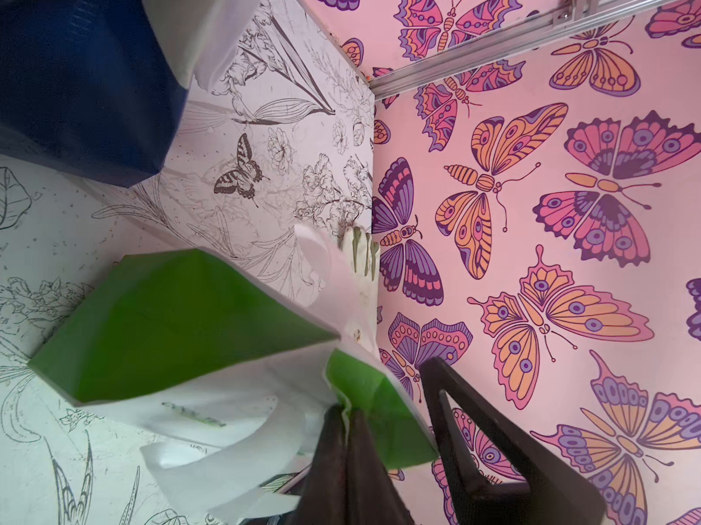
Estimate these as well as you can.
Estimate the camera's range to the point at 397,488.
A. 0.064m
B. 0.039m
A
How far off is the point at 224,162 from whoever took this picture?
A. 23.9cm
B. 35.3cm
B
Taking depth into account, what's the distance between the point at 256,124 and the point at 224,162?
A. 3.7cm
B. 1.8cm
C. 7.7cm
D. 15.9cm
C
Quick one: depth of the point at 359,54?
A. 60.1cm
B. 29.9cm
A
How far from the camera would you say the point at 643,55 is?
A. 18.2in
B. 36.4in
A
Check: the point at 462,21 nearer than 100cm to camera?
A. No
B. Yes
B
